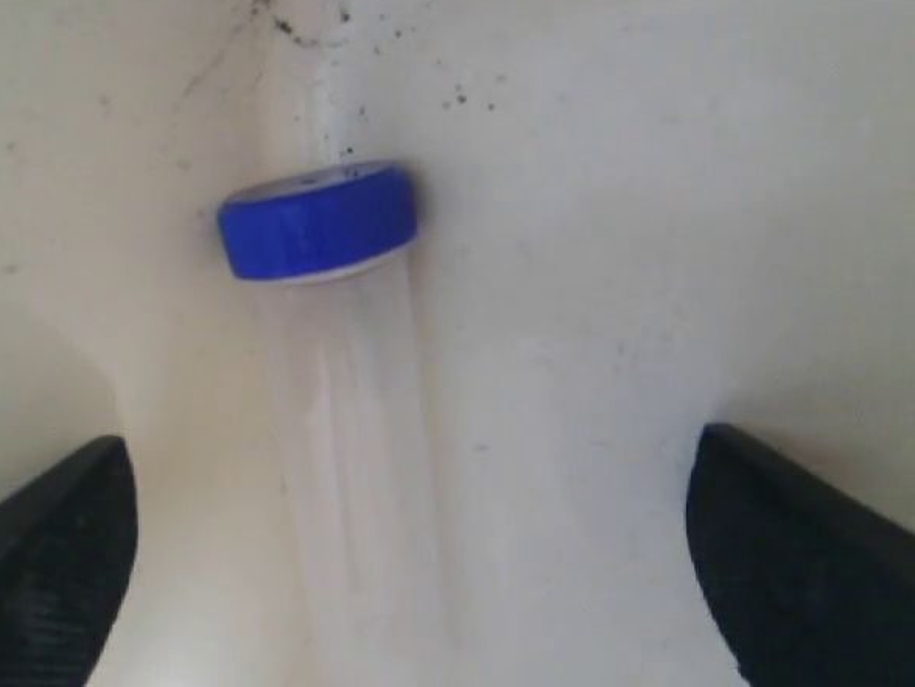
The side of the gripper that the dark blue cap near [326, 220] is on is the left.
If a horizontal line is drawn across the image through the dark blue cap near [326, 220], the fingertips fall below it.
